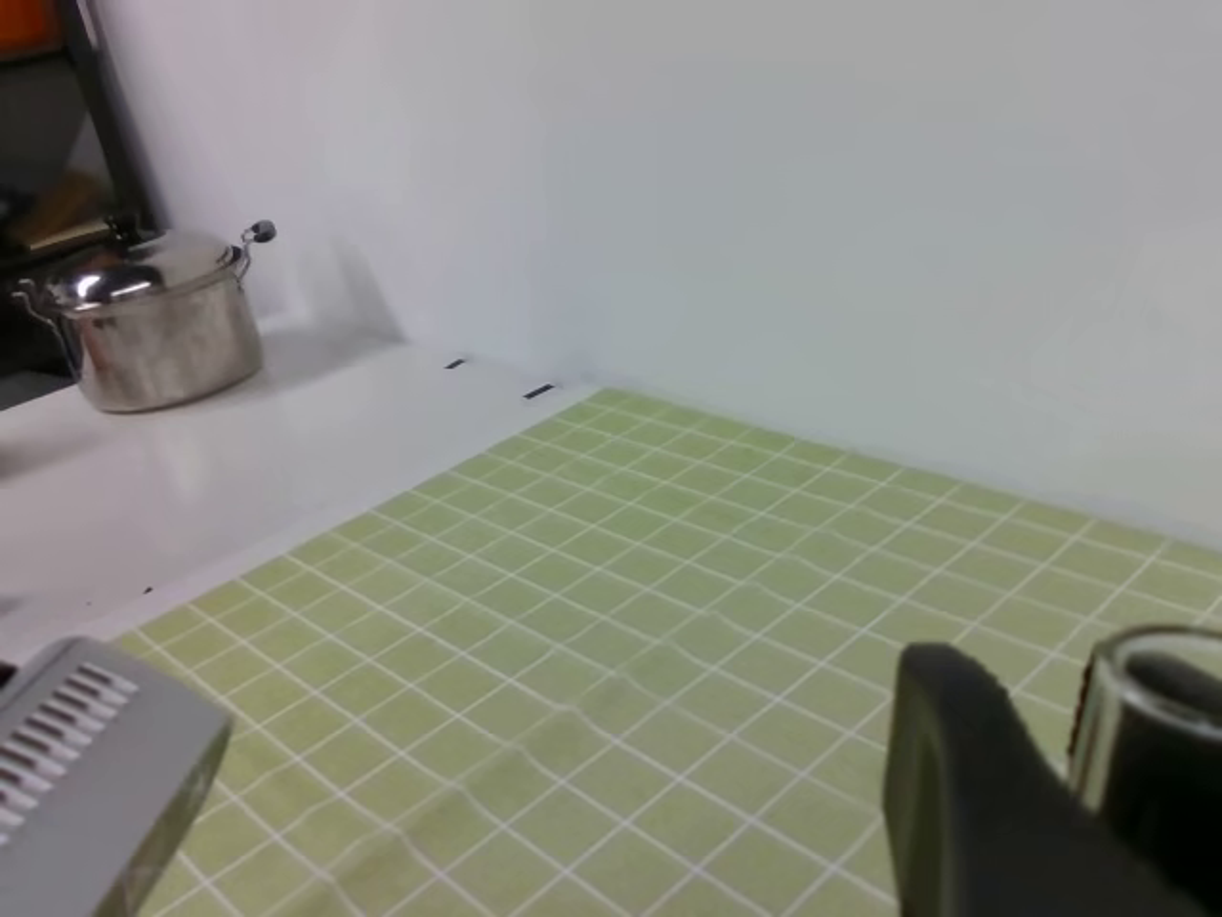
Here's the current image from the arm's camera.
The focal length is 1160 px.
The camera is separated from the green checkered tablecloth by 70 centimeters.
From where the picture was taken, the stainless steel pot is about 123 centimeters away.
